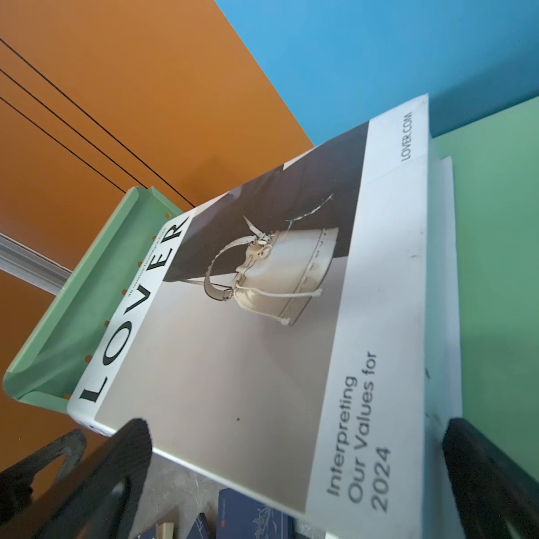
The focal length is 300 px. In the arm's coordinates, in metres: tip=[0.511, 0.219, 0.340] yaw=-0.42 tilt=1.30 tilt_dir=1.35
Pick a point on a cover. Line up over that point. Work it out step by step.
Cover: at (262, 351)
Spot straight below the gripper: (297, 436)
Gap right in the image ≈ -0.017 m
Gap up in the image ≈ 0.034 m
Image right, in the arm's axes = (cos(yaw), sin(yaw)) = (cos(-0.42), sin(-0.42)) = (0.913, -0.408)
Image up, in the arm's axes = (-sin(yaw), cos(yaw)) = (0.408, 0.913)
Move = gap right · image right + gap up · image up = -0.017 · (0.913, -0.408) + 0.034 · (0.408, 0.913) = (-0.002, 0.038) m
Goal = tip + move = (0.511, 0.219) + (-0.002, 0.038) = (0.509, 0.257) m
Length of the move = √((-0.002)² + 0.038²) = 0.038 m
Already lined up (within 0.02 m)? 0.038 ≥ 0.02, so no
